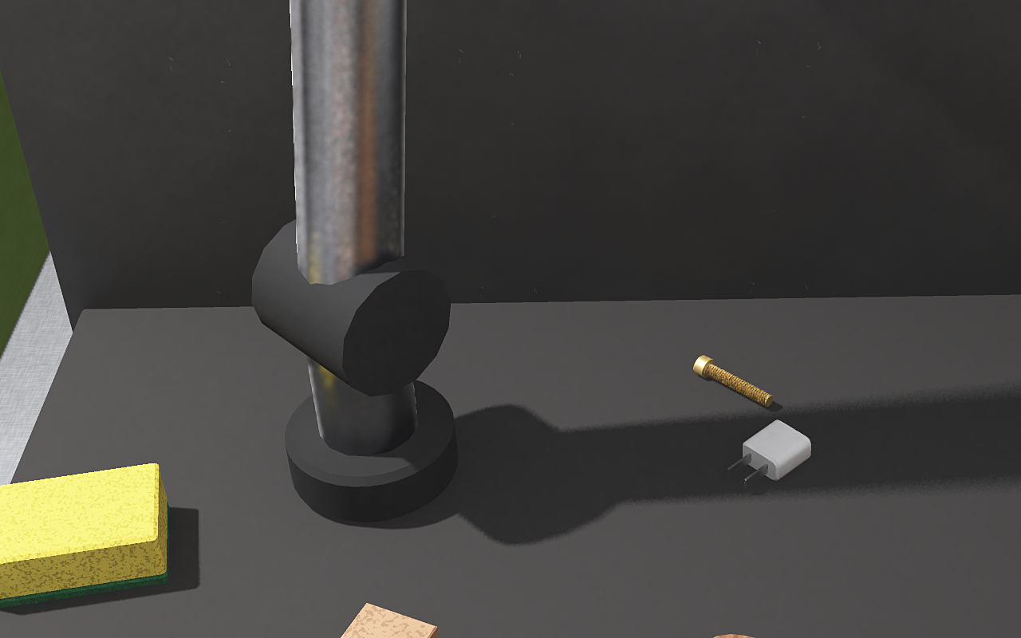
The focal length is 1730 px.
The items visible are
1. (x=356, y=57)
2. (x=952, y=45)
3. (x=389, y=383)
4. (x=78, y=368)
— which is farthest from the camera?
(x=78, y=368)

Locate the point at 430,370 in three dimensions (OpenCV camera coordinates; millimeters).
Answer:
(-50, 32, 1086)

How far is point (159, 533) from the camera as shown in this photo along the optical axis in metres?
0.944

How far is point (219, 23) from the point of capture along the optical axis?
1.022 meters

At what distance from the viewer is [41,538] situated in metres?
0.936

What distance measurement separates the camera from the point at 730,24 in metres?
1.003

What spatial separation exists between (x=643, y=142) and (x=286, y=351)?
0.264 metres

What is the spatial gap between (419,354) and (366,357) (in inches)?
1.54

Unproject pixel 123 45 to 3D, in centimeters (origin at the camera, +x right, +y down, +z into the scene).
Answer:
(-23.1, -16.3, 103.5)

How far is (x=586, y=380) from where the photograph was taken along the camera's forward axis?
1069 mm

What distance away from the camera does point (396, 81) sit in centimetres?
85.8

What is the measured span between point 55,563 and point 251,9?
0.337m

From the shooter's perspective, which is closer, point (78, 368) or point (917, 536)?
point (917, 536)

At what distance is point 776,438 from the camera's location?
991 millimetres

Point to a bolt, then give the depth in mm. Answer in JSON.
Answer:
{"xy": [731, 380], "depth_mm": 1047}

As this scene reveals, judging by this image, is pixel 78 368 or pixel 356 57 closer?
pixel 356 57

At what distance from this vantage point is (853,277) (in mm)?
1108

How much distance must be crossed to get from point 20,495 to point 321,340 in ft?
0.663
